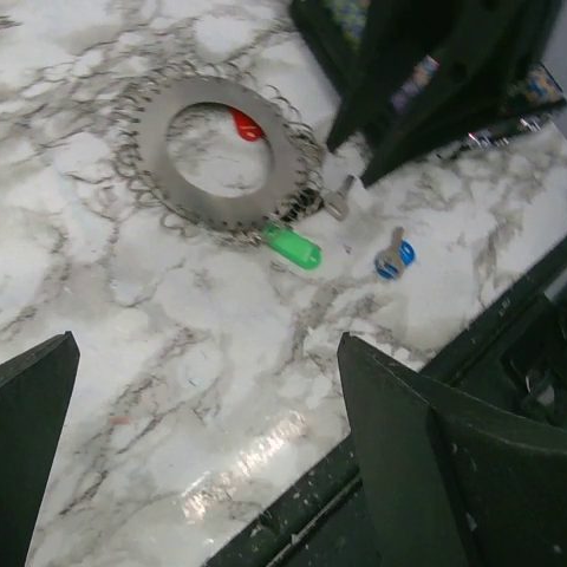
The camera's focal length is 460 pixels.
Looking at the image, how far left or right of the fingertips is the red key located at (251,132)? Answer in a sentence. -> The side-to-side move that centers the gripper on the red key located at (251,132) is 3 cm to the right.
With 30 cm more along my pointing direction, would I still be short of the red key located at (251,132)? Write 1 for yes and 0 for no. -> 0
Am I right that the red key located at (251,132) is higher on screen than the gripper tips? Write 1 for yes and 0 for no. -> 1.
